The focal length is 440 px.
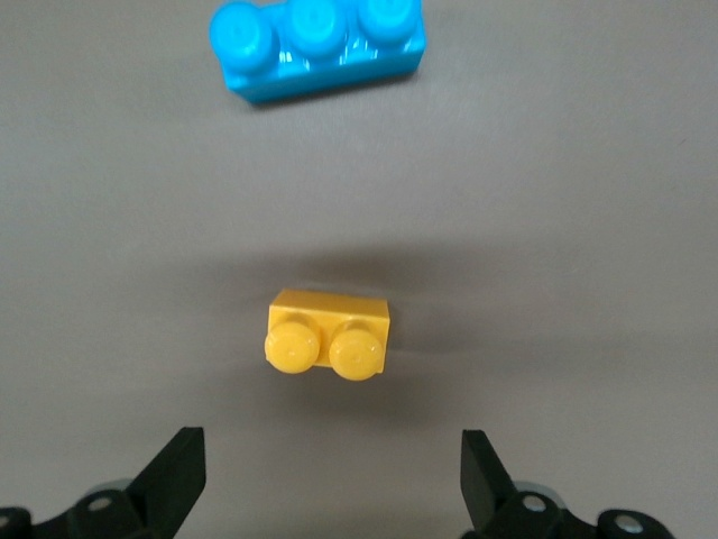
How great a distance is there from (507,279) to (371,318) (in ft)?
0.292

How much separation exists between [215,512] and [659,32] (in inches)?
15.29

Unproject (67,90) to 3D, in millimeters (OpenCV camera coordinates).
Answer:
(-159, -99, 232)

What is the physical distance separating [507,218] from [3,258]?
0.293 meters

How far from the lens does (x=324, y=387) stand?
270mm

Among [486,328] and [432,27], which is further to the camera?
[486,328]

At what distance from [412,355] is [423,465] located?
0.252ft

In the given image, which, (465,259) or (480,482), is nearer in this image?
(480,482)

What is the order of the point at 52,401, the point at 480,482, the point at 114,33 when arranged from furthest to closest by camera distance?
the point at 52,401 > the point at 114,33 > the point at 480,482

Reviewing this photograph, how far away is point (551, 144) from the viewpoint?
0.787 ft

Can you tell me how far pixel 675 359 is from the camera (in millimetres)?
268

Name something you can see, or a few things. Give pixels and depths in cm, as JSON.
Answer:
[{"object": "yellow block", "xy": [329, 334], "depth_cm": 22.4}]

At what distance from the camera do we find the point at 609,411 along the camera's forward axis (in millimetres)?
274

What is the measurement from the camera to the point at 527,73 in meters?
0.232

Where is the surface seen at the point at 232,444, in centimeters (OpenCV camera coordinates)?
(-8.3, 10.9, 27.7)

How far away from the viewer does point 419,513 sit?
28.9 cm

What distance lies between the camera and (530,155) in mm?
241

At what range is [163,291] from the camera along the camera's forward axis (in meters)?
0.256
